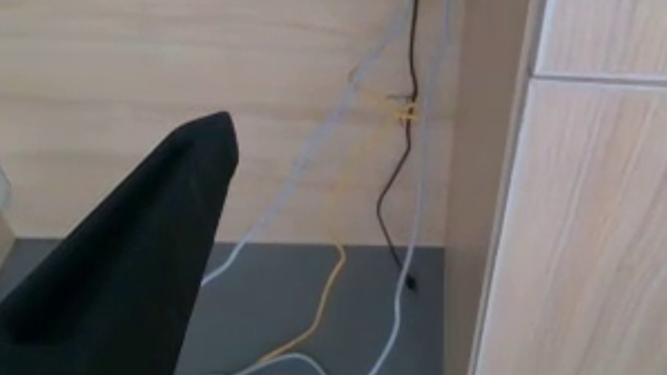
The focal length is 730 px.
distance from camera to the point at column 293, row 320 ... 126 centimetres
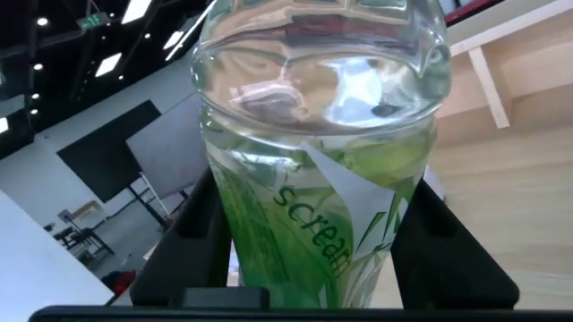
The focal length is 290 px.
distance from camera to the point at column 477, row 212 ... 41 centimetres
